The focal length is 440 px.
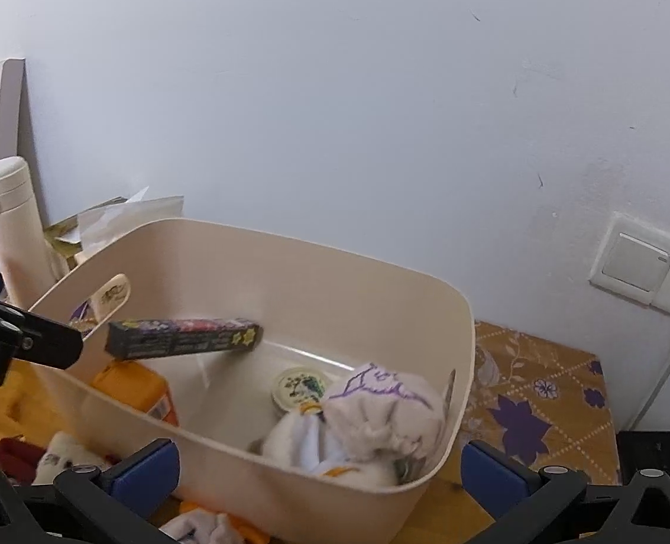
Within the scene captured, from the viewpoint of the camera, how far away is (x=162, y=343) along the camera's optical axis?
292mm

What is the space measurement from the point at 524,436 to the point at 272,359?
0.236m

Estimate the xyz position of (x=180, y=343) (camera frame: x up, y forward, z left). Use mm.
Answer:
(-50, 307, 113)

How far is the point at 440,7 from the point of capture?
1.128 ft

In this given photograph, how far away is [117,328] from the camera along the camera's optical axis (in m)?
0.269

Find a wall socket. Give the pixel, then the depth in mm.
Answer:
[654, 272], 387 mm

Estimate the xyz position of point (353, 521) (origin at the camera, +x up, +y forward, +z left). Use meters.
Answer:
(-0.122, 0.195, -0.010)

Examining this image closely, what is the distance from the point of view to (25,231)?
1.218ft

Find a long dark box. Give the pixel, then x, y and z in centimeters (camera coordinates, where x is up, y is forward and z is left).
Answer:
(184, 336), at (-4.5, 31.0, 11.0)

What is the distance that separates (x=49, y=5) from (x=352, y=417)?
1.973ft

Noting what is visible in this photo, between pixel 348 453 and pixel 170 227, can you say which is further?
pixel 170 227

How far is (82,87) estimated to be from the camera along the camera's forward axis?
459 mm

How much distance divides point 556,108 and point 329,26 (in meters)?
0.222

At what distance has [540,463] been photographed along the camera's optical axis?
321mm

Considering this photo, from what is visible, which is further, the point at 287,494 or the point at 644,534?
the point at 287,494

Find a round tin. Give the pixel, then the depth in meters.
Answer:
(301, 386), 0.356 meters

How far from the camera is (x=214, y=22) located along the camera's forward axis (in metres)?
0.395

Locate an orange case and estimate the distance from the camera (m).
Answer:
[134, 388], 0.257 m

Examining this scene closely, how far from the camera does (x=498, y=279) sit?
17.90 inches

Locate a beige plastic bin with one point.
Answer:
[459, 352]

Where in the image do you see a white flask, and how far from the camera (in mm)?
(13, 228), 356 mm

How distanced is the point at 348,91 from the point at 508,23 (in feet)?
0.547

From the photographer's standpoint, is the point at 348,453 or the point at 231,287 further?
the point at 231,287
